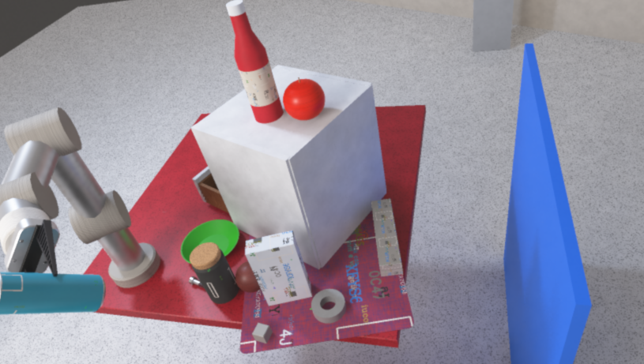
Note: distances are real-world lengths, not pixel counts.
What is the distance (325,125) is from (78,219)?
0.55m

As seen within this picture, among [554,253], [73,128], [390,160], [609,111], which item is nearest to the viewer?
[554,253]

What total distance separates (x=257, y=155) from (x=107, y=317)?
4.944 ft

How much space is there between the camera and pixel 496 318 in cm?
162.7

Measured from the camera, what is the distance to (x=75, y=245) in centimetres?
237.1

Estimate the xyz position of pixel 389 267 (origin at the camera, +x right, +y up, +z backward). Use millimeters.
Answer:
(139, -175, -940)

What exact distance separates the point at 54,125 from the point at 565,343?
3.081 ft

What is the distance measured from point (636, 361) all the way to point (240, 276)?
1.29 m

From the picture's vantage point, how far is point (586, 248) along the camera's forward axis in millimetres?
1775

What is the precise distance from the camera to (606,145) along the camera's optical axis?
7.155ft

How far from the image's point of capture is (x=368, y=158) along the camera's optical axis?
3.383ft

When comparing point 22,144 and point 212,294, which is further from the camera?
point 212,294

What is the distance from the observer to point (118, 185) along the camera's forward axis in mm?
2712

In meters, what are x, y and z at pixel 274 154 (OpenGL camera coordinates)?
(-0.086, 0.050, -0.832)

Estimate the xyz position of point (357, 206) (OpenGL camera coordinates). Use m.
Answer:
(0.082, -0.056, -1.054)

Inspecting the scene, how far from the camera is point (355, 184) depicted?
1.02m

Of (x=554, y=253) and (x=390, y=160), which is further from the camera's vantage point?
(x=390, y=160)

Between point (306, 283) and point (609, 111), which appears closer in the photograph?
point (306, 283)

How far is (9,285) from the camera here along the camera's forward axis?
1.870 ft

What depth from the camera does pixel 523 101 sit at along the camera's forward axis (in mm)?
1252

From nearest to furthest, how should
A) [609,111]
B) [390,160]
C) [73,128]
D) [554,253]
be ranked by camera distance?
1. [554,253]
2. [73,128]
3. [390,160]
4. [609,111]

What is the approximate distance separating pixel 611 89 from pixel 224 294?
246.3 centimetres

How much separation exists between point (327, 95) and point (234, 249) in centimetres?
43.4
